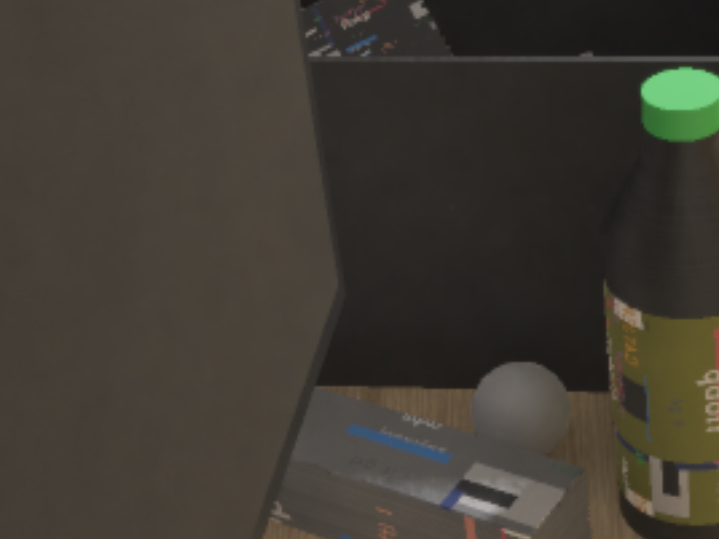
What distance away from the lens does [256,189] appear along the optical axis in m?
0.667

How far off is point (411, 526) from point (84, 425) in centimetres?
34.2

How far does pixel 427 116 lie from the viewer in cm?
87.4

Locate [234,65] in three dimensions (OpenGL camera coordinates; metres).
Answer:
(-0.038, 0.062, -0.643)

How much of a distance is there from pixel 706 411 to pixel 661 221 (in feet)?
0.275

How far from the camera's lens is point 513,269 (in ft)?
2.989

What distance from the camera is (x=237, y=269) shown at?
25.53 inches

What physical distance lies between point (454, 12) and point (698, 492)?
1.096 feet

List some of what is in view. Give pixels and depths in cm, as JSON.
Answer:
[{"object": "box", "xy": [435, 500], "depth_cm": 83.3}, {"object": "ball", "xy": [521, 406], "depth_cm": 88.2}]

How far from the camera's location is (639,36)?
1054 mm

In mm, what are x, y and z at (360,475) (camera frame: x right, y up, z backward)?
(1, -83, -851)

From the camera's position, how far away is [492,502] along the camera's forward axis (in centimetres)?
82.8

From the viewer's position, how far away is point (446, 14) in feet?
3.508

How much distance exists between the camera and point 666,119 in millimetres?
756
